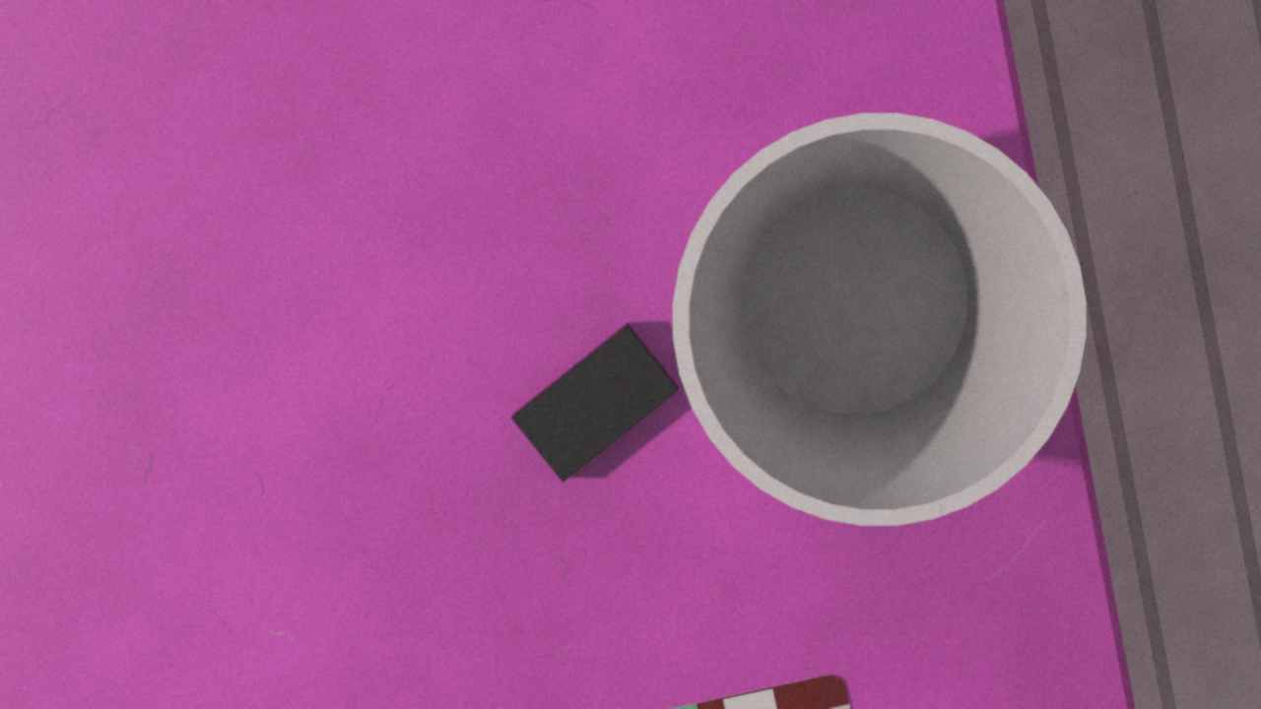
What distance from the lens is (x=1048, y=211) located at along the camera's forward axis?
0.650 metres

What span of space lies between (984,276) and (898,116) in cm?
7.7

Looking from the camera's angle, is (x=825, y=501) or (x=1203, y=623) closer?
(x=825, y=501)

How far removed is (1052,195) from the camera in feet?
4.540

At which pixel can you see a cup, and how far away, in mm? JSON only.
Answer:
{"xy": [879, 319], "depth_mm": 736}

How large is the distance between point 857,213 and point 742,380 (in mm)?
53

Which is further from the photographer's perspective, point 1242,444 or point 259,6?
point 1242,444

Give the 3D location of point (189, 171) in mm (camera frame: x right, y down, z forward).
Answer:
(-93, -39, 740)

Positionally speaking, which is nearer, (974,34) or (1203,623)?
(974,34)

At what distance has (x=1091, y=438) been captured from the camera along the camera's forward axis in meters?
1.389

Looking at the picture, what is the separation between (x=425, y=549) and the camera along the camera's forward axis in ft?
2.441

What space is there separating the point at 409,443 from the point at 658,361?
56 mm

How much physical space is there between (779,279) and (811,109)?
0.036 m

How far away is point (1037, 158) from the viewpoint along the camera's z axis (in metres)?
1.383

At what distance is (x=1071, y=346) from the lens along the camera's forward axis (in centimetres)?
65.1

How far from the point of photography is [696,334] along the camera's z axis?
2.176 ft

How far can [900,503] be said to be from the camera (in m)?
0.657

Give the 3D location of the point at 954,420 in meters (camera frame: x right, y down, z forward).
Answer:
(0.065, 0.013, 0.701)
